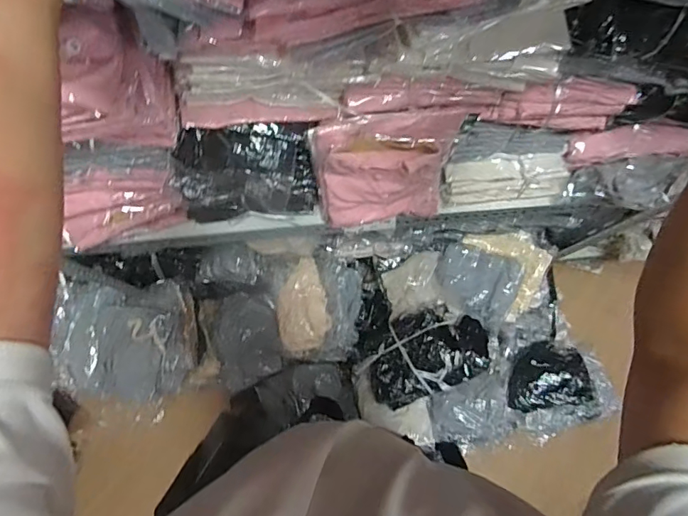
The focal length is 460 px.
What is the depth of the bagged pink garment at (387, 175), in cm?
76.5
